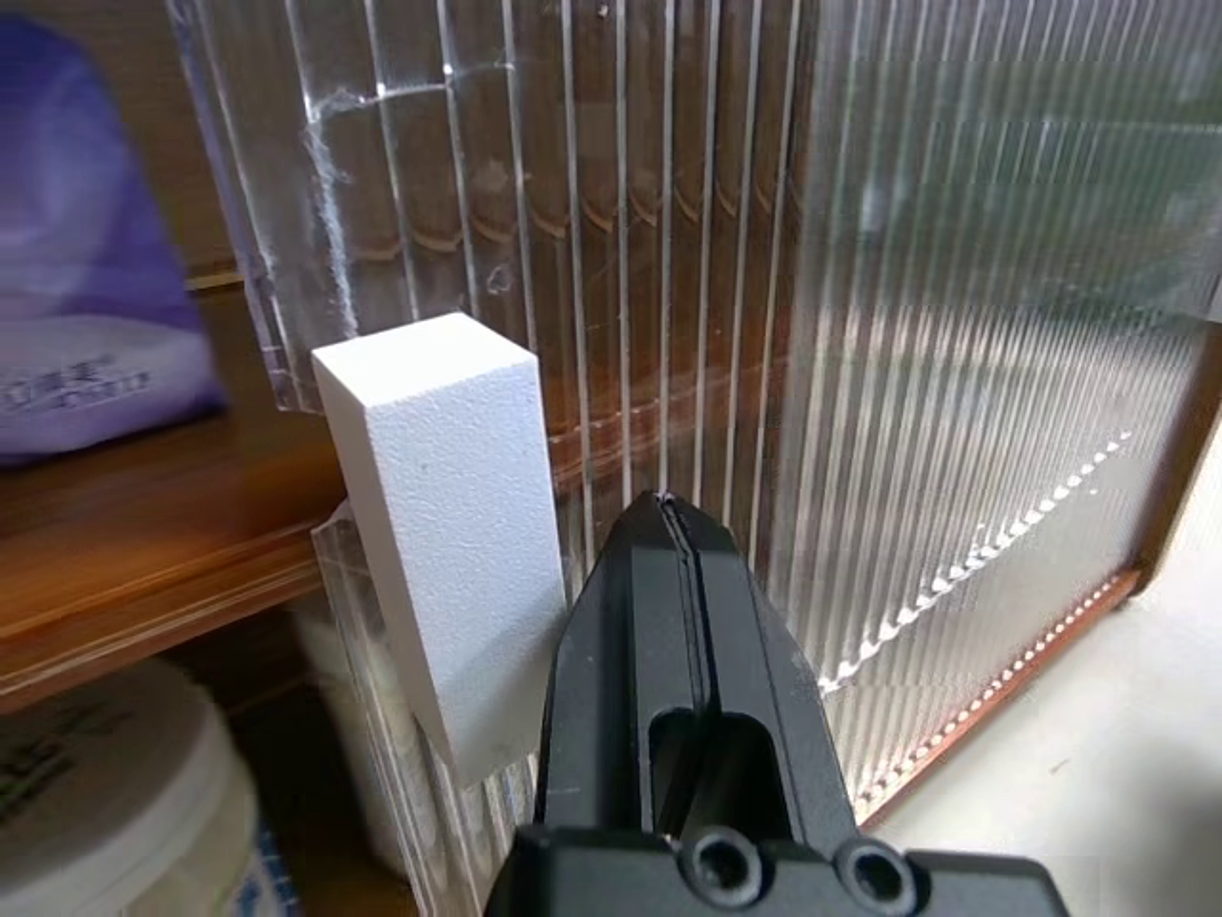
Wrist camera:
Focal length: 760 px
The small white handle, length end to end? Report lengths in m. Tell me briefly.
Answer:
It comes to about 0.055m.
Any idea how wide the small white handle is? Report lengths in m. Tell me briefly.
Answer:
0.023m, roughly.
